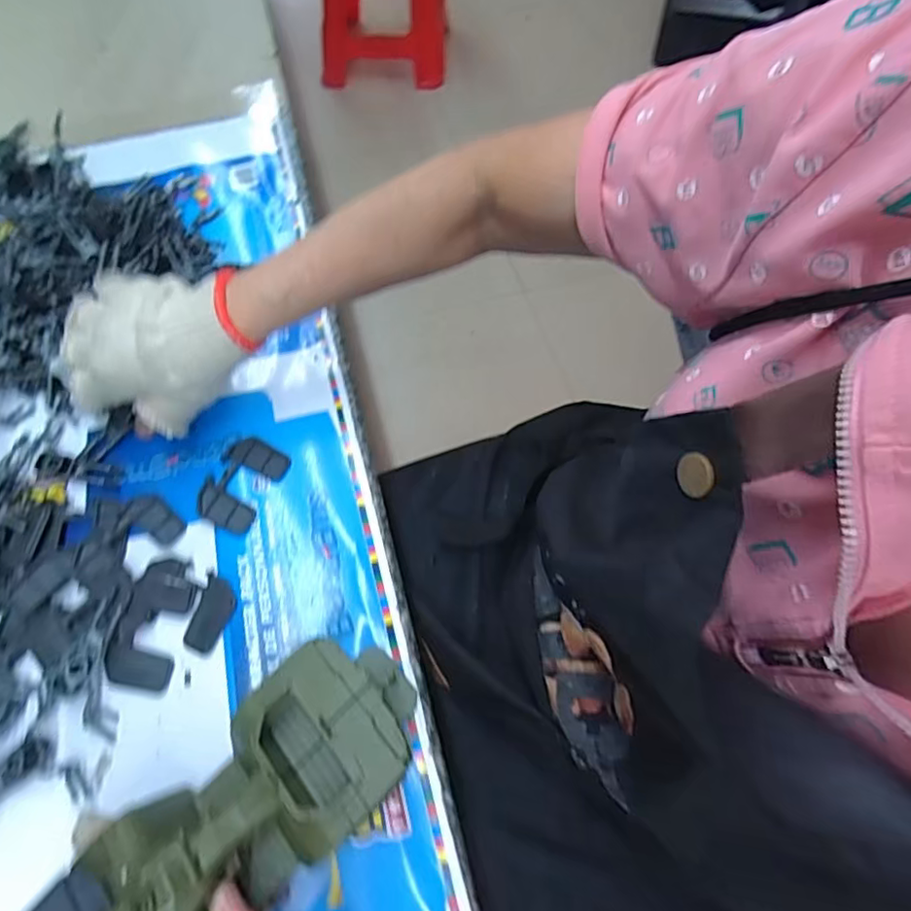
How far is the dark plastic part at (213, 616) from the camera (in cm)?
36.6
